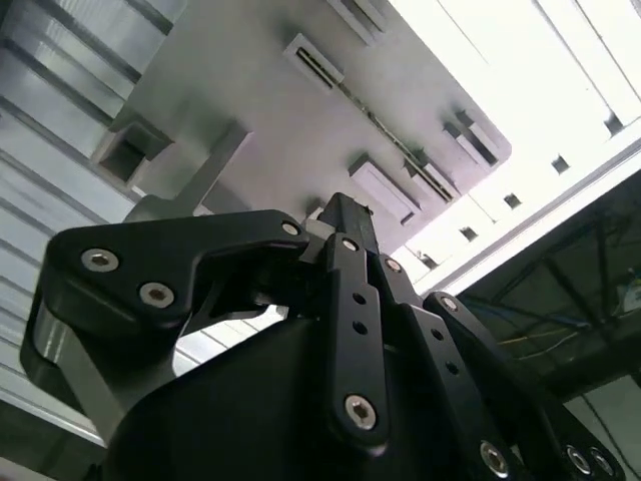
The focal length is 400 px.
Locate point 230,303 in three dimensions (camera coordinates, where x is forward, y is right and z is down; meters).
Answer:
(0.108, -0.024, 0.018)

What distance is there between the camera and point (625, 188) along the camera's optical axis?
1112mm

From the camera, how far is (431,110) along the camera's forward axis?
0.26 m

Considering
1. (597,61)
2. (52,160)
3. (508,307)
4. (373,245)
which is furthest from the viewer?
(508,307)

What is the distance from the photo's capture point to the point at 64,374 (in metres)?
0.08

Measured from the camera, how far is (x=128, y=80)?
0.26 meters

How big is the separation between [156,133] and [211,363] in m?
0.24

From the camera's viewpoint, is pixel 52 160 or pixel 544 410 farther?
pixel 52 160

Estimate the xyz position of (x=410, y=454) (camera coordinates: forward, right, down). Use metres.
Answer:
(0.069, 0.016, 0.038)

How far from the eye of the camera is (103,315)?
68 millimetres

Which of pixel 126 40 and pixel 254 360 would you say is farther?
pixel 126 40

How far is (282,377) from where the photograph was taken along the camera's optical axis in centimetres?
7.4

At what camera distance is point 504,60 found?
0.816 ft

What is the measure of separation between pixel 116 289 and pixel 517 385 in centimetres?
9.2

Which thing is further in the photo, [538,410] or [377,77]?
[377,77]

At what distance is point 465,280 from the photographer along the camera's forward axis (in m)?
0.34

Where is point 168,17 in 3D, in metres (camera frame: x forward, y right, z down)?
(0.242, -0.092, -0.135)

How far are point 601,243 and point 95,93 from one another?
1.39 m

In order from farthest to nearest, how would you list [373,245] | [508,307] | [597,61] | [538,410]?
1. [508,307]
2. [597,61]
3. [373,245]
4. [538,410]

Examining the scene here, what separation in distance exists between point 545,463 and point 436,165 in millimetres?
218

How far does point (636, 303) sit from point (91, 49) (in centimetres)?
166.4

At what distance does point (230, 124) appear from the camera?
26.8cm

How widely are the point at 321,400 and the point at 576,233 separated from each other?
1366mm
